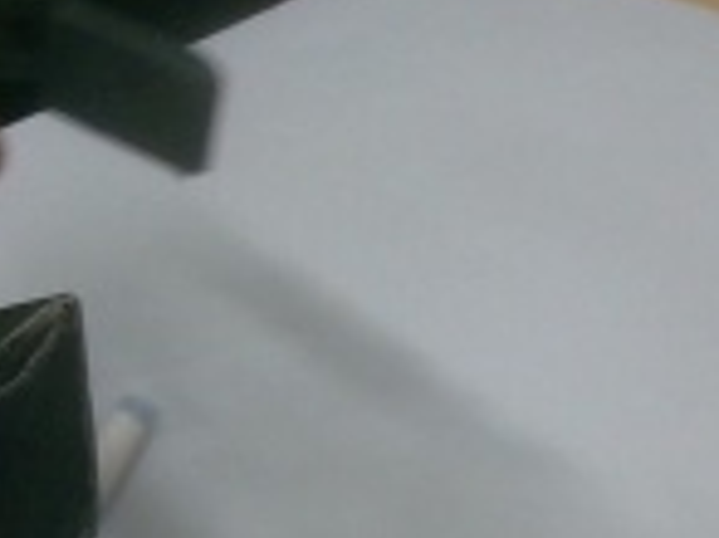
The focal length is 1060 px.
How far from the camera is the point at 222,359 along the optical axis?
1.152 feet

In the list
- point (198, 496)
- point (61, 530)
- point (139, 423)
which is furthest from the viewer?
point (139, 423)

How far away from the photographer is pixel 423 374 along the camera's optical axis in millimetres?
327

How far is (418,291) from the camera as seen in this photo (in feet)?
1.179

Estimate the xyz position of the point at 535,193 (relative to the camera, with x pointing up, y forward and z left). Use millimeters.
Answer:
(28, 392, -66)

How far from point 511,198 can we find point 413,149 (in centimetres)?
5.7

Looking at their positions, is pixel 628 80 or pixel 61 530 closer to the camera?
pixel 61 530

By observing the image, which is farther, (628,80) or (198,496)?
(628,80)

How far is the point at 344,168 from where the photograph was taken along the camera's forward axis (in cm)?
43.0

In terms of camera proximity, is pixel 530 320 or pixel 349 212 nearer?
pixel 530 320

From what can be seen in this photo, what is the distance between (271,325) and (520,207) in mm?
101

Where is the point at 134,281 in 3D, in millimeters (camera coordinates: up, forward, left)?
(-5, 395, 80)

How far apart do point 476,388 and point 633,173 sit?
0.404 ft

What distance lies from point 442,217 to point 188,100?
0.183 m

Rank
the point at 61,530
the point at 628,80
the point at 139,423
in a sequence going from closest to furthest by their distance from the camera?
the point at 61,530 → the point at 139,423 → the point at 628,80

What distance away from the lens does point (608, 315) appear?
33.2 centimetres

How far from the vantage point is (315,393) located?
1.083ft

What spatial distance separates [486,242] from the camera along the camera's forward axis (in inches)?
14.71

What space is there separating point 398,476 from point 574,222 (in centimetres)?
12.6

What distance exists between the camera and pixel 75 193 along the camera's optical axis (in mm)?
453

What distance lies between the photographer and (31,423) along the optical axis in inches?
3.22

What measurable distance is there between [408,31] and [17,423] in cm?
46.0

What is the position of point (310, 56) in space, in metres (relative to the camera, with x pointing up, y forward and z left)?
(0.101, 0.515, 0.022)
